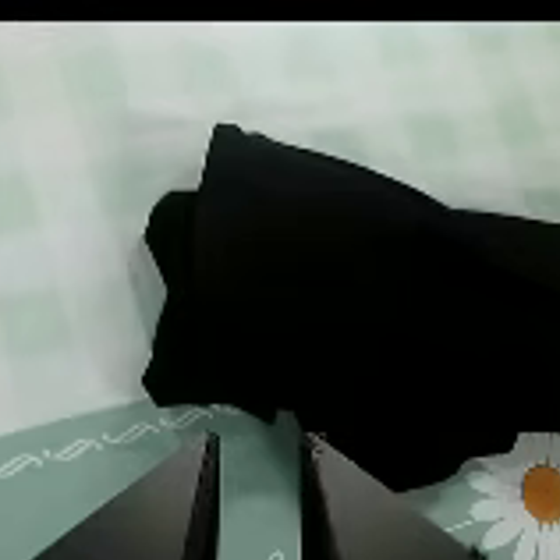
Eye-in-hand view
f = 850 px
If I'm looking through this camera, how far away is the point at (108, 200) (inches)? 21.1 in.
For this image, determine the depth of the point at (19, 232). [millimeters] 511 mm.
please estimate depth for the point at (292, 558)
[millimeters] 497 mm.
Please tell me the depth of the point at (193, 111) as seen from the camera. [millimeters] 577 mm.
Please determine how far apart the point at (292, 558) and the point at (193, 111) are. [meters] 0.296 m.
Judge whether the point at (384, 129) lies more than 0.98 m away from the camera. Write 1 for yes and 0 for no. 0
